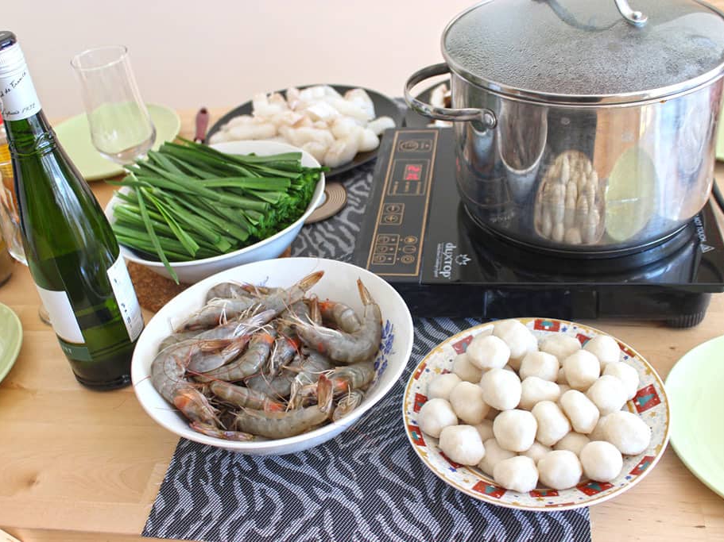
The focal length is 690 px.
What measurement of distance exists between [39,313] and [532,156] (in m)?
0.79

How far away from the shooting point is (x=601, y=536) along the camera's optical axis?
71 cm

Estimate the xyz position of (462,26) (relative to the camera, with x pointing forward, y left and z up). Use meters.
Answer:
(0.93, -0.14, 0.33)

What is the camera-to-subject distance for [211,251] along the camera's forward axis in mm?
1038

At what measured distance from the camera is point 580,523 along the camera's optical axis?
0.71 metres

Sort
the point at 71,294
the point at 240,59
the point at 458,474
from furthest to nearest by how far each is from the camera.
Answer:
the point at 240,59 > the point at 71,294 > the point at 458,474

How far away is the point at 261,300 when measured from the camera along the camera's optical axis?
3.01 ft

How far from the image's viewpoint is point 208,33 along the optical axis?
2.73 meters

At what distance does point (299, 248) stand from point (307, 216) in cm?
7

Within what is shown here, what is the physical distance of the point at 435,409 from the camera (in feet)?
2.44

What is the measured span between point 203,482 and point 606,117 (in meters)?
0.61

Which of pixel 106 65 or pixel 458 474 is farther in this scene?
pixel 106 65

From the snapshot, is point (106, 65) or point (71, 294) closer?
point (71, 294)

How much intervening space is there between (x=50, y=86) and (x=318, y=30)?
120 centimetres

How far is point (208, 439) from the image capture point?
736 millimetres

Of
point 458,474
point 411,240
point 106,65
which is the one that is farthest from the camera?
point 106,65

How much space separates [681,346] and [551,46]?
42cm

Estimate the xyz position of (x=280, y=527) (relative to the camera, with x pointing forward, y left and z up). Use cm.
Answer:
(75, 9, -28)

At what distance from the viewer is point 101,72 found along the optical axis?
1.23 metres

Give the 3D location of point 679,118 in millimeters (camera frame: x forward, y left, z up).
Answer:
(777, -355, 171)

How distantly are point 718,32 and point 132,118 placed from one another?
970 mm

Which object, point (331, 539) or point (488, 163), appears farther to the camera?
point (488, 163)

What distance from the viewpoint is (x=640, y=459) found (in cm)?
69
